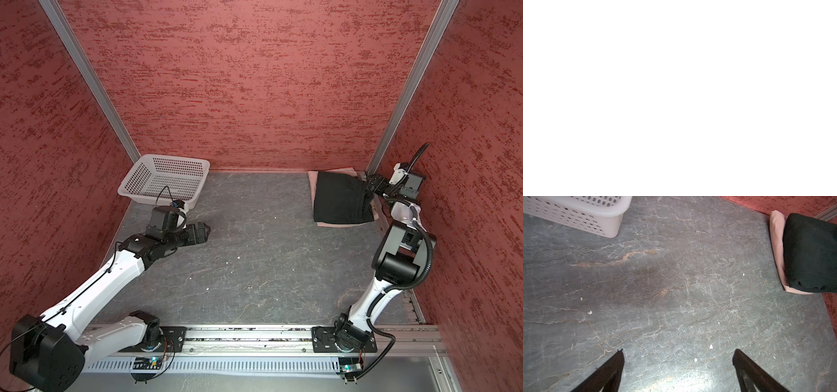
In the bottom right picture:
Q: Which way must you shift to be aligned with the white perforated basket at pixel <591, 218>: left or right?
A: left
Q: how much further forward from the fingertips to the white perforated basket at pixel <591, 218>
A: about 5.8 in
